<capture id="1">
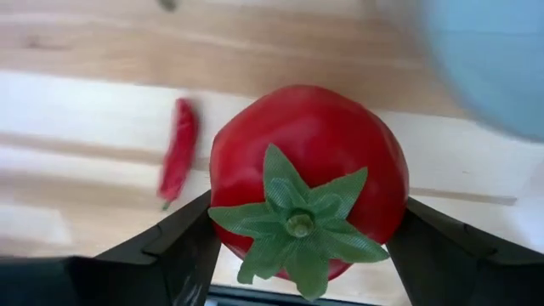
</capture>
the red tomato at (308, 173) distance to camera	7.3 cm.
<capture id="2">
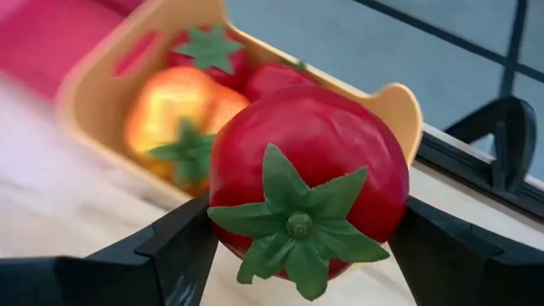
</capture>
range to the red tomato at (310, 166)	7.7 cm.
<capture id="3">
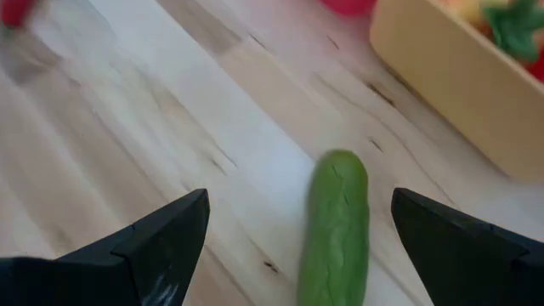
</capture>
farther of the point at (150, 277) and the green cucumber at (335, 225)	The green cucumber at (335, 225).
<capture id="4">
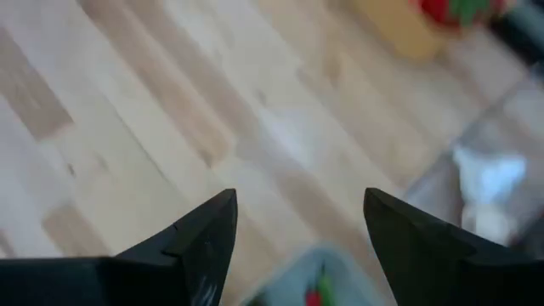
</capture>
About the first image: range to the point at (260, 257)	7.7 cm.
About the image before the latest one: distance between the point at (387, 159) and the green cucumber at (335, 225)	8.1 cm.
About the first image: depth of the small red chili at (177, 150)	13.5 cm.
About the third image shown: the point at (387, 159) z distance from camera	20.8 cm.
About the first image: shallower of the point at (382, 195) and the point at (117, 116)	The point at (382, 195).
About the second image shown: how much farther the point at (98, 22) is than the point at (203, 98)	12.1 cm.
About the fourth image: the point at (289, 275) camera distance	29.4 cm.
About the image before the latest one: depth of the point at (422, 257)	8.7 cm.
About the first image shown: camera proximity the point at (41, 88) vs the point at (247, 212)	The point at (247, 212).
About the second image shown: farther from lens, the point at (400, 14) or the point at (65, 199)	The point at (400, 14).
